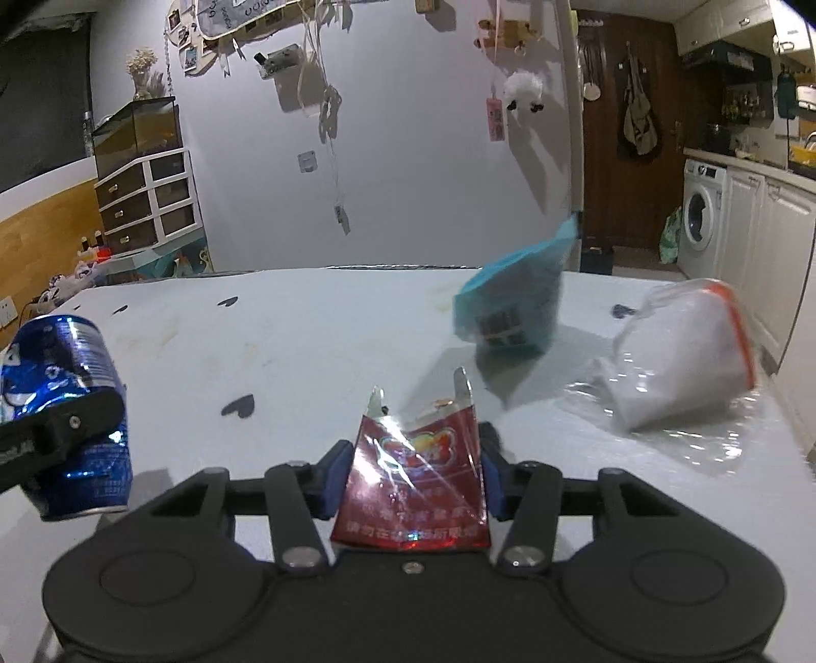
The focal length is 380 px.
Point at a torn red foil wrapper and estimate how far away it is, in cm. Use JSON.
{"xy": [413, 490], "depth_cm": 10.8}
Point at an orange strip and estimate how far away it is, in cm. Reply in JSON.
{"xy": [742, 336], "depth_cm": 17.1}
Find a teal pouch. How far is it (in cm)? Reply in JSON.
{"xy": [515, 306], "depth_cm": 23.2}
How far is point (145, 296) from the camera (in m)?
0.510
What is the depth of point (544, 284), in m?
0.230
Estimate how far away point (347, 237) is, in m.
1.011
